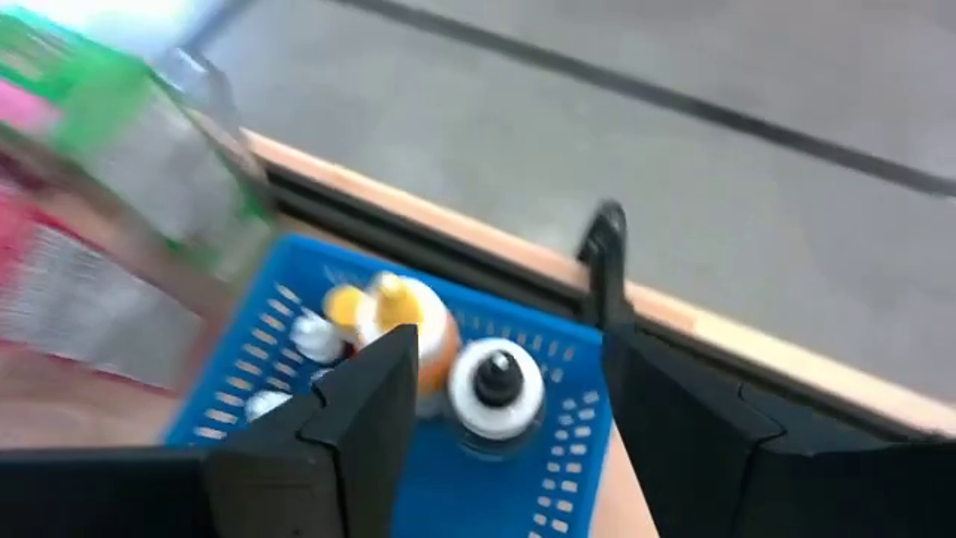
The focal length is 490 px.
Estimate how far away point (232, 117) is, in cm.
20.0
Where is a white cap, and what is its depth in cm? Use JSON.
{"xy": [317, 341], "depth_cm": 20.8}
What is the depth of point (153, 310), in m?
0.200
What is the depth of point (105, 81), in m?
0.156
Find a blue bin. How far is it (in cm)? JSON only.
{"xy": [519, 498], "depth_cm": 21.5}
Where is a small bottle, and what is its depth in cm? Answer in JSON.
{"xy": [496, 383], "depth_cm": 16.0}
